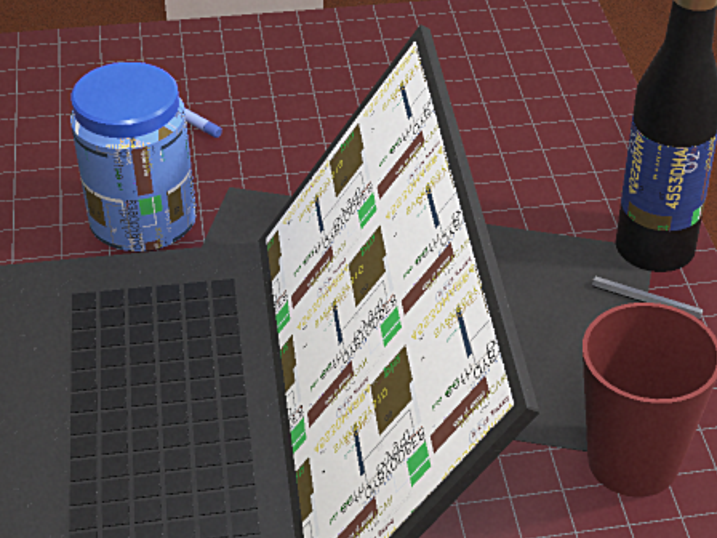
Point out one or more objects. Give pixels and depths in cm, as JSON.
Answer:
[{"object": "cup", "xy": [648, 367], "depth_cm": 94.4}, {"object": "laptop", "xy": [210, 420], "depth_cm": 97.4}, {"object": "bottle", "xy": [674, 132], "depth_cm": 100.3}]

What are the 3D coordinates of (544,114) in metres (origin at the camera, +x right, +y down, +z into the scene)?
(0.153, -0.127, 1.232)

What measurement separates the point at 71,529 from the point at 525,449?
0.286 metres

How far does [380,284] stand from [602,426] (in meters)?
0.160

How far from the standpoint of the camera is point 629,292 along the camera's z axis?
41.89 inches

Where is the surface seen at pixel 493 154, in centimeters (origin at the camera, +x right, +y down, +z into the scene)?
(10.7, -9.1, 119.3)

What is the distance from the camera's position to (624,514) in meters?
0.927

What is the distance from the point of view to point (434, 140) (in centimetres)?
92.1

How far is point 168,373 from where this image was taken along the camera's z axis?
3.293 ft

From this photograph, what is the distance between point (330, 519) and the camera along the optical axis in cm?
87.3

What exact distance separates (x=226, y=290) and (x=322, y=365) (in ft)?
0.463

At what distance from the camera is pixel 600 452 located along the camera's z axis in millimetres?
920

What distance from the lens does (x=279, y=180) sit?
117.2cm

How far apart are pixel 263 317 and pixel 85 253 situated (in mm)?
156

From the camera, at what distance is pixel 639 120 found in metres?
1.020
